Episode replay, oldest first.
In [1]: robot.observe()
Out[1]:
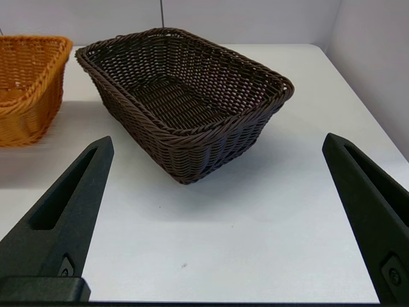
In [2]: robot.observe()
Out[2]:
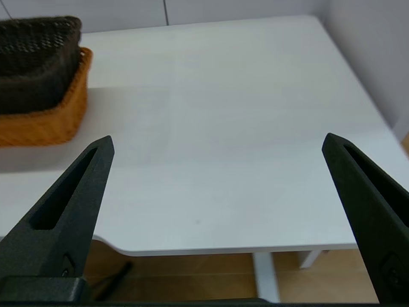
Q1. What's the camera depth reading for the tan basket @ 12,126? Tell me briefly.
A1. The tan basket @ 12,126 sits 39.0 centimetres from the camera.

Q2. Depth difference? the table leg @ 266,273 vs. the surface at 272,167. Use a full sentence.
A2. The camera's distance to the table leg @ 266,273 is greater than its distance to the surface at 272,167 by 49.5 centimetres.

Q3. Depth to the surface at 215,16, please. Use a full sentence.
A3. Along the camera's viewing axis, the surface at 215,16 is 68.2 centimetres out.

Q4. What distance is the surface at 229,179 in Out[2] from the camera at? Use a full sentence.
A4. Measured from the camera, the surface at 229,179 in Out[2] is 37.7 centimetres away.

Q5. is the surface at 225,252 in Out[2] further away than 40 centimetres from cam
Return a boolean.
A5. False

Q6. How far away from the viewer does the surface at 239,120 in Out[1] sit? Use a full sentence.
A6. The z-distance from the camera to the surface at 239,120 in Out[1] is 28.5 centimetres.

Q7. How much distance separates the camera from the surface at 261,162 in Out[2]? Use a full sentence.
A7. The z-distance from the camera to the surface at 261,162 in Out[2] is 39.2 centimetres.

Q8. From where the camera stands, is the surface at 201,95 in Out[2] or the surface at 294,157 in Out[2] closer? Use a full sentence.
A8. Comparing how far the surface at 201,95 in Out[2] and the surface at 294,157 in Out[2] are from the camera, the nearer is the surface at 294,157 in Out[2].

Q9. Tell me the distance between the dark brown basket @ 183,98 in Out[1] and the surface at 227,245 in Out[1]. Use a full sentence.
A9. The actual distance between the dark brown basket @ 183,98 in Out[1] and the surface at 227,245 in Out[1] is close to 26.7 centimetres.

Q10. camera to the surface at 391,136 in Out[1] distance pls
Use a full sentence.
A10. Seen from the camera, the surface at 391,136 in Out[1] lies at a depth of 43.9 centimetres.

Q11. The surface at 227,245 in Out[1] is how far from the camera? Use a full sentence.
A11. The distance between the lens and the surface at 227,245 in Out[1] is 27.0 centimetres.

